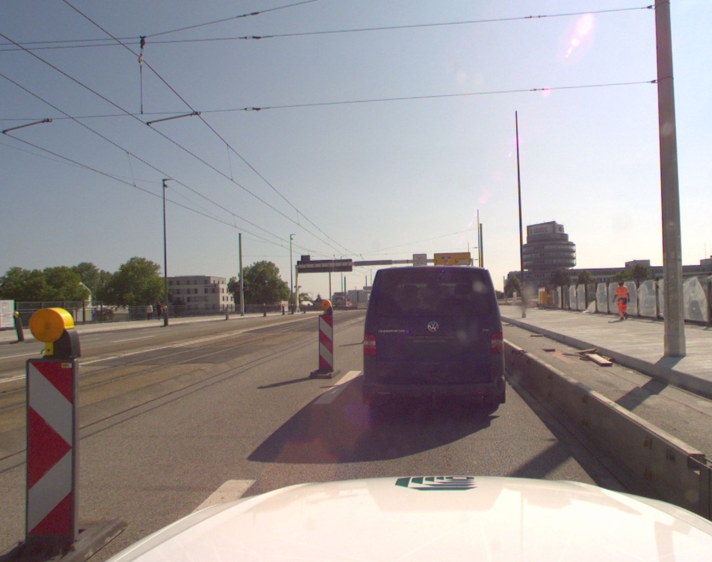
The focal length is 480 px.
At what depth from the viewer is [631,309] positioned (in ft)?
64.8

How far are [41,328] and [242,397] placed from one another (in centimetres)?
3603

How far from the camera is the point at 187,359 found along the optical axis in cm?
1179

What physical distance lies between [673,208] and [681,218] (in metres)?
0.29

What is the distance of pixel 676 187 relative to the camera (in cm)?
937

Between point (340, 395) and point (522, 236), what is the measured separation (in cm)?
2255

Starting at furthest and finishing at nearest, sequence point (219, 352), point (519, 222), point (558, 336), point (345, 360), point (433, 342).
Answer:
1. point (519, 222)
2. point (558, 336)
3. point (219, 352)
4. point (345, 360)
5. point (433, 342)

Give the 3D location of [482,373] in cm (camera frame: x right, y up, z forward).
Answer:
(155, -111, 568)

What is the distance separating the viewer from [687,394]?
6887mm

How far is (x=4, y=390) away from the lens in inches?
326

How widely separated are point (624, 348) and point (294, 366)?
309 inches

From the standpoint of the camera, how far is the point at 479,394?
5664mm

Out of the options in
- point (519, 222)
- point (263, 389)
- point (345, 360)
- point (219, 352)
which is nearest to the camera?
point (263, 389)

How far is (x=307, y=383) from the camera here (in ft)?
28.9

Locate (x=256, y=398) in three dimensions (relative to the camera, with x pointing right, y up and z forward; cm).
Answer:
(-146, -176, 756)

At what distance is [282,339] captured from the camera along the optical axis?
53.0 ft

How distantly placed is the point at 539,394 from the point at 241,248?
183 feet

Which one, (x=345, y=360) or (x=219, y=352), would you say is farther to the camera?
(x=219, y=352)

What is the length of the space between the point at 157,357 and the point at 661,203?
12.0 m

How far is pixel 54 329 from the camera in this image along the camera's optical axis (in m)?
36.1

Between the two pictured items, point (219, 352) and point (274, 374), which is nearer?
point (274, 374)

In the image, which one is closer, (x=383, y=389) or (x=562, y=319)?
(x=383, y=389)

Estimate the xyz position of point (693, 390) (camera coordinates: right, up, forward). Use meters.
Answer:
(5.47, -1.76, 7.05)
